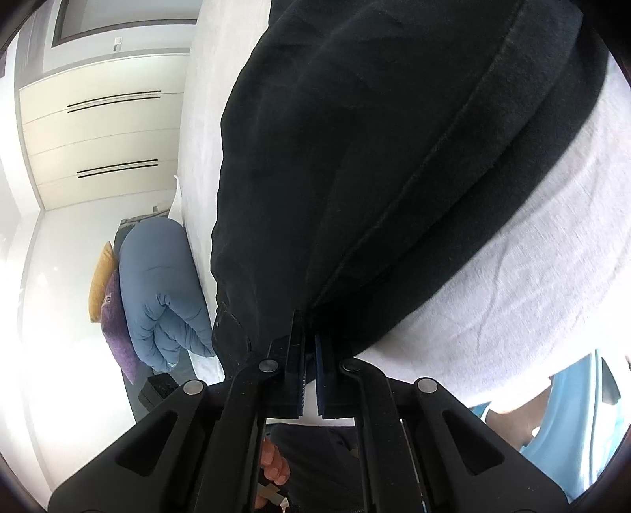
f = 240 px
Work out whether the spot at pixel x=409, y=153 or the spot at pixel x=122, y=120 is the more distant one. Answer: the spot at pixel x=122, y=120
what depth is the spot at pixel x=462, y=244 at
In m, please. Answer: 0.083 m
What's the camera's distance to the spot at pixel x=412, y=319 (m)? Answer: 0.112 m
